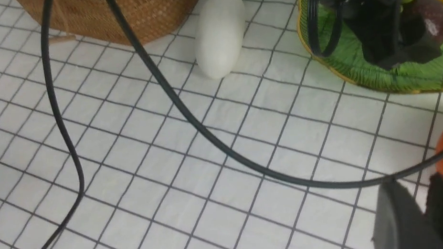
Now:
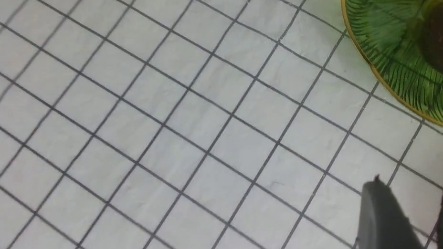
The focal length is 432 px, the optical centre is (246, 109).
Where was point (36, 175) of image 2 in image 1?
[94, 214]
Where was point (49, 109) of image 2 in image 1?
[99, 165]
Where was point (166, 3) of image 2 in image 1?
[175, 72]
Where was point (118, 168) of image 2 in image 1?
[156, 193]
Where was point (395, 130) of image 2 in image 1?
[366, 113]
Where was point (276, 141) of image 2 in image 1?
[275, 145]
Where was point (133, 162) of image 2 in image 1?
[167, 187]
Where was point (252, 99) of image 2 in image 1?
[250, 120]
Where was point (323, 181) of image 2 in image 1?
[318, 163]
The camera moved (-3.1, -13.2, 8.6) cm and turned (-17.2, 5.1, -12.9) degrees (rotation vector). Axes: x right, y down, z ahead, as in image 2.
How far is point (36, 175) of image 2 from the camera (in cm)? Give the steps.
Same point in image 1: (94, 214)
Lens distortion: small
Without the rotation = (94, 214) rotated by (17.2, -5.1, 12.9) degrees = (46, 43)
Parallax in y = 43 - 175 = -132 px
Pixels from centre = 43 - 109 = -66 px
Depth = (focal length · move down - pixels from centre · move ahead) / parallax = (432 · (-13.2) - (-66) · 8.6) / (-132) = (-5702.4 - (-567.6)) / (-132) = -5134.8 / (-132) = 38.9 cm
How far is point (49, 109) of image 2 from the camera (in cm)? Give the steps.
Same point in image 1: (99, 165)
Lens distortion: small
Without the rotation = (99, 165) rotated by (17.2, -5.1, 12.9) degrees = (57, -6)
Parallax in y = -6 - 109 = -115 px
Pixels from centre = -6 - 109 = -115 px
Depth = (focal length · move down - pixels from centre · move ahead) / parallax = (432 · (-13.2) - (-115) · 8.6) / (-115) = (-5702.4 - (-989)) / (-115) = -4713.4 / (-115) = 41.0 cm
